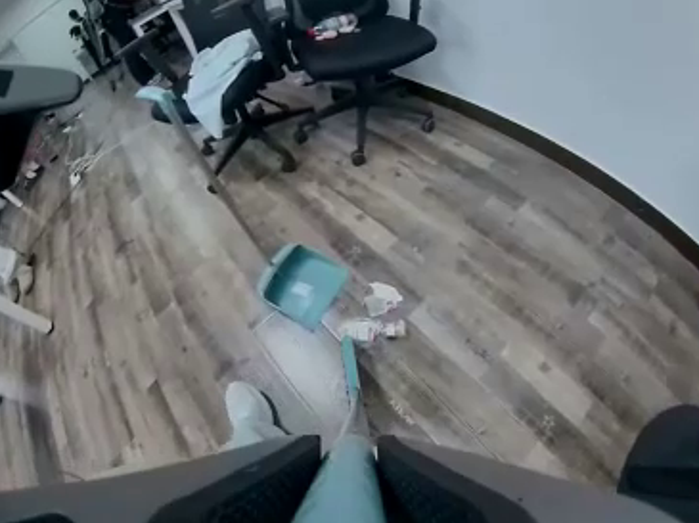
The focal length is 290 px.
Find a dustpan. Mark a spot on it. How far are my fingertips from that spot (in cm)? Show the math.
Where the fingertips would meet: pixel (337, 430), depth ≈ 10.7 cm
Dustpan: pixel (303, 286), depth ≈ 98.6 cm
Forward = object depth − fingertip depth = 98.6 − 10.7 = 87.9 cm
Right of the fingertips ≈ -17.2 cm
Down from the fingertips ≈ -8.5 cm
Straight-line distance = √(forward² + right² + down²) = √(87.9² + (-17.2)² + (-8.5)²) = 90.0 cm
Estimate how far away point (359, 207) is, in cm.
110.8
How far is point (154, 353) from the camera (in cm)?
98.2
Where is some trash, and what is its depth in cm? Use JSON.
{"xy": [385, 299], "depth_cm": 92.3}
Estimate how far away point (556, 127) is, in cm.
95.8
